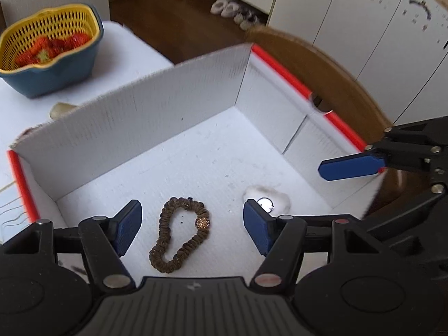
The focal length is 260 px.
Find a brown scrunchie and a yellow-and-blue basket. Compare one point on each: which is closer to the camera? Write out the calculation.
Brown scrunchie: pixel (187, 203), depth ≈ 26.3 cm
Yellow-and-blue basket: pixel (72, 67), depth ≈ 32.1 cm
Comparison: 26.3 < 32.1
Closer to the camera: brown scrunchie
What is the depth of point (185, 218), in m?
0.272
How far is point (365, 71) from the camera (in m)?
1.412
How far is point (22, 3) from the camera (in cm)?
82.1
